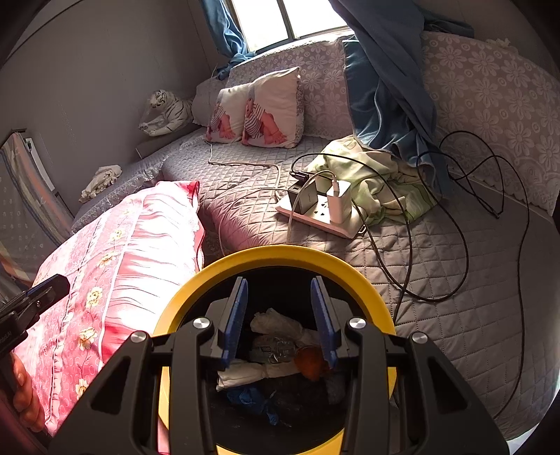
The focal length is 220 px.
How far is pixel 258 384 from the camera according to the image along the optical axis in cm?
27.9

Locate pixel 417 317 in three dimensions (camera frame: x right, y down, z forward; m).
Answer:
(0.196, 0.128, 0.240)

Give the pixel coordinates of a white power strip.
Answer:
[322, 217]

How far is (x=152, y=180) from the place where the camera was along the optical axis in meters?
1.339

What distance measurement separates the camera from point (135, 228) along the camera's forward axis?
0.387 m

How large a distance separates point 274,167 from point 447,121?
61.0 centimetres

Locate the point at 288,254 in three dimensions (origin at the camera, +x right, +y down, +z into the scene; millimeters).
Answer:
(11, 34, 267)

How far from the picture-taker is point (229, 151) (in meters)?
1.031

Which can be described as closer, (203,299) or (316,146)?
(203,299)

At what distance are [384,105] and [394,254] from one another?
1.419ft

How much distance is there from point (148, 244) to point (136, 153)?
7.144ft

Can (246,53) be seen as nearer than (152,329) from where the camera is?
No

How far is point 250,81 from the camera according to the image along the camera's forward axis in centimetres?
112.6

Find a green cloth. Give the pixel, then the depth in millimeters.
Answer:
(378, 182), 420 millimeters

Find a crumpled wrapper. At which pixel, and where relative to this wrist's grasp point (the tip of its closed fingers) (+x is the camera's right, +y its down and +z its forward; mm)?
[270,345], offset (-17, 158, 189)

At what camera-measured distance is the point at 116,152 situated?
172.2 cm

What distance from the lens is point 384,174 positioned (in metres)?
0.431

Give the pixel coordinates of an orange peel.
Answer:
[310,359]

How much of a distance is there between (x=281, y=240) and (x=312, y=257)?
0.182 m

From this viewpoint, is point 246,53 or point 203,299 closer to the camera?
point 203,299

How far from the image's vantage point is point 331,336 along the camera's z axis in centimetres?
7.4
